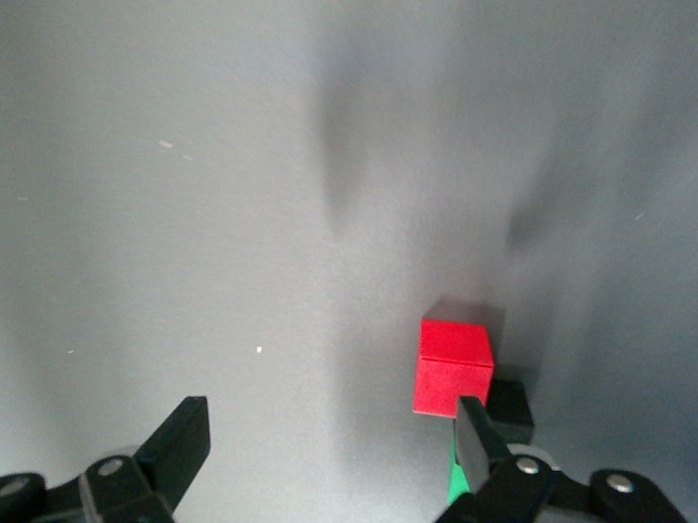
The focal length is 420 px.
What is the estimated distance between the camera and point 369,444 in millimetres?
275

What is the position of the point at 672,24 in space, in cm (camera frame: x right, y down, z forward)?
(11.8, -8.8, 15.5)

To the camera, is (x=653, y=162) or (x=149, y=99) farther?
(x=149, y=99)

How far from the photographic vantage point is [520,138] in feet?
0.595

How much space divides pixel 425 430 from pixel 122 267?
21.1 cm

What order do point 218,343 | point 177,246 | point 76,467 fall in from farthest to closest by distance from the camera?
point 76,467
point 218,343
point 177,246

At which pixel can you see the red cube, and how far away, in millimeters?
[454, 367], 191 millimeters

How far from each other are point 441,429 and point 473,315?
8.4 centimetres

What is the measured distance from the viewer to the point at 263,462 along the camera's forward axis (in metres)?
0.303

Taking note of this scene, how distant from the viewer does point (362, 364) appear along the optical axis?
24.9 cm

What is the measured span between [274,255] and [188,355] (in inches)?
3.97

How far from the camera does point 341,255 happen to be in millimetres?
221

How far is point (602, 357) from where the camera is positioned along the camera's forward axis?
0.217m

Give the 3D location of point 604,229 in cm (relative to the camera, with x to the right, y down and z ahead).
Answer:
(11.5, -1.5, 19.0)

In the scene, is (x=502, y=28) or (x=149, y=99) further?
(x=149, y=99)

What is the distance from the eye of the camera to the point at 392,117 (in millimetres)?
188

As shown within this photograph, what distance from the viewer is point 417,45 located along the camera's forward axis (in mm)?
174

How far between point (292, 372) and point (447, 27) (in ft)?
0.662
